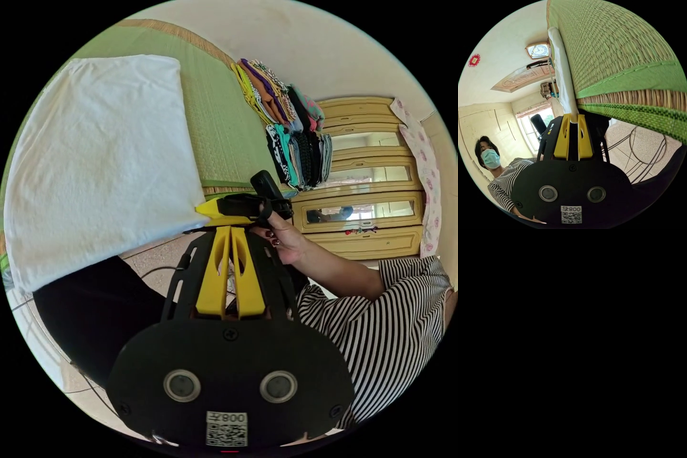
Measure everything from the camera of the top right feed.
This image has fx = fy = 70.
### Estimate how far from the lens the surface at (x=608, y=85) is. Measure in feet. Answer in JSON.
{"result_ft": 0.2}

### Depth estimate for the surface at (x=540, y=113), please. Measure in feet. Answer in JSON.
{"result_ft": 12.0}

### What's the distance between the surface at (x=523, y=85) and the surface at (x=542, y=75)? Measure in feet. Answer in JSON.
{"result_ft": 3.0}

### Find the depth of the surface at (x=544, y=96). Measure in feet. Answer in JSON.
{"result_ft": 8.9}

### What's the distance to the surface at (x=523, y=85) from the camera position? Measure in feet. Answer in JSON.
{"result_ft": 7.1}

